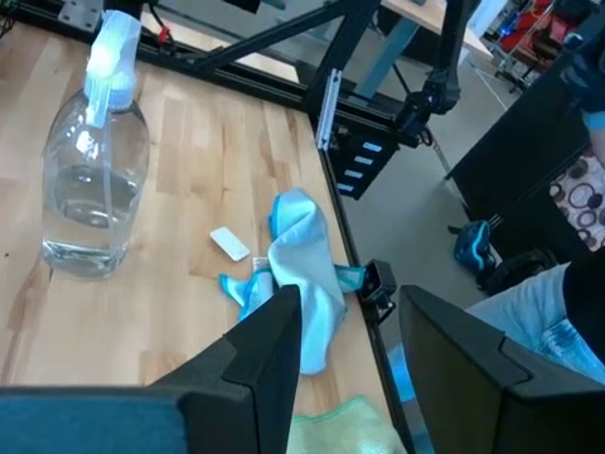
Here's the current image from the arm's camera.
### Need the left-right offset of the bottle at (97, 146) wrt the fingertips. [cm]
left by 17.3 centimeters

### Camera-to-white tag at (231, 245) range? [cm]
52.0 centimeters

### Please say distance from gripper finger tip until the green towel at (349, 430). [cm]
36.0 centimeters

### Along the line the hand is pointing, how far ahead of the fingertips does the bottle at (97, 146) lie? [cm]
21.0 centimeters

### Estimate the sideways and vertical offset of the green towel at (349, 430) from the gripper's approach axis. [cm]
right by 2.5 centimeters, down by 27.9 centimeters

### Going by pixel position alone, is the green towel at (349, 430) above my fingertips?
no

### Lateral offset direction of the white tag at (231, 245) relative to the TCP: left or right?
left

